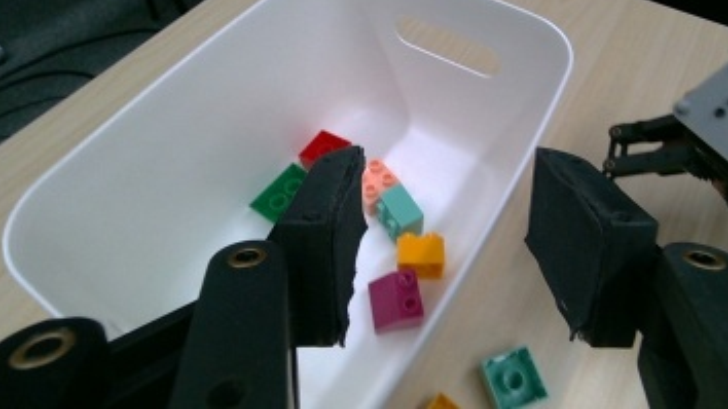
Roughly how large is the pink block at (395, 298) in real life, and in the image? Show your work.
Real span ≈ 3.4 cm
Edge pixels: (391, 272), (400, 327)
Span in the image = √((400 - 391)² + (327 - 272)²) = 56 px
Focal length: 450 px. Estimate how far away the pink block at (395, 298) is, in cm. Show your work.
Distance from the camera = focal length × real span / span in the image = 450 × 3.4 / 56 = 27.3 cm
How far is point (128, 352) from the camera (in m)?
0.062
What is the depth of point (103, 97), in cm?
42.4
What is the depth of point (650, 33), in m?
0.479
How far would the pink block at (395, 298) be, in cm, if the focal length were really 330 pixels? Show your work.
Distance from the camera = focal length × real span / span in the image = 330 × 3.4 / 56 = 20.0 cm
